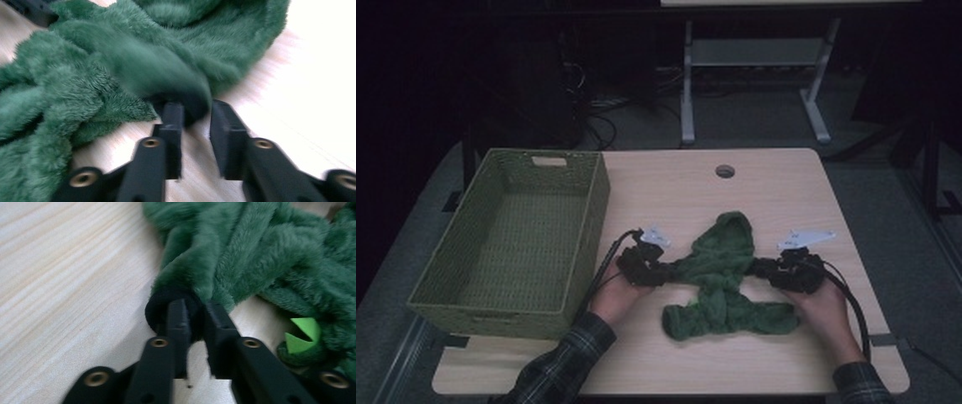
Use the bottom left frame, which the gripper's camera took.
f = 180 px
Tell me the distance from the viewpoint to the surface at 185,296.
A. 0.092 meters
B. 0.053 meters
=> A
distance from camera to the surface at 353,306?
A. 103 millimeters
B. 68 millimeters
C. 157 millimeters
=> A
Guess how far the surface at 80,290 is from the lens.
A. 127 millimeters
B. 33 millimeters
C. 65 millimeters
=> A
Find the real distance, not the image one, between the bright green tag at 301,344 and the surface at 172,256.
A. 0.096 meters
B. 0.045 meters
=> A
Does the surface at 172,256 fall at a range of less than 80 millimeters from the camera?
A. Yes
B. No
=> B
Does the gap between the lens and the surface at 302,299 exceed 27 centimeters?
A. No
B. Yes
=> A
